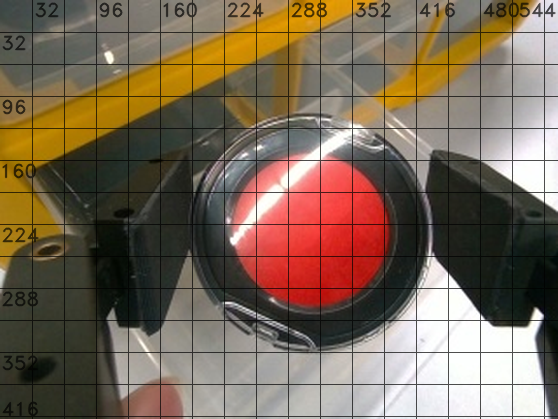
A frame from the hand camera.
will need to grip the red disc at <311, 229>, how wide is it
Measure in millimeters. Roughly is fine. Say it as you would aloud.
Thirty-seven millimetres.

